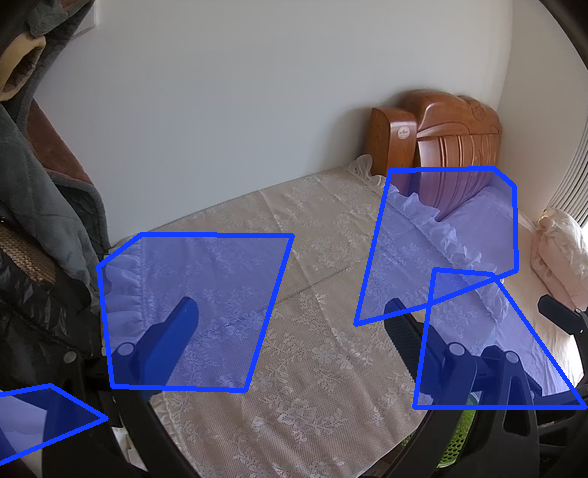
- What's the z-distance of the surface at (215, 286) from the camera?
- Approx. 37 centimeters
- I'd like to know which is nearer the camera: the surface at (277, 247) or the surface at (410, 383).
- The surface at (410, 383)
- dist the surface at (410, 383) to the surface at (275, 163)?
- Approx. 53 centimeters
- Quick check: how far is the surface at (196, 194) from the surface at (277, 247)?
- Approx. 23 centimeters
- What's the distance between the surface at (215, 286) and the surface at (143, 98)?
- Approx. 37 centimeters
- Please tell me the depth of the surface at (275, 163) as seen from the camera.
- Approx. 53 centimeters
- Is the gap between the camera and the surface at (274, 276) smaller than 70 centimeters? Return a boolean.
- True
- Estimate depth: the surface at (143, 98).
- Approx. 30 centimeters
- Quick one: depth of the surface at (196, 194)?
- Approx. 48 centimeters
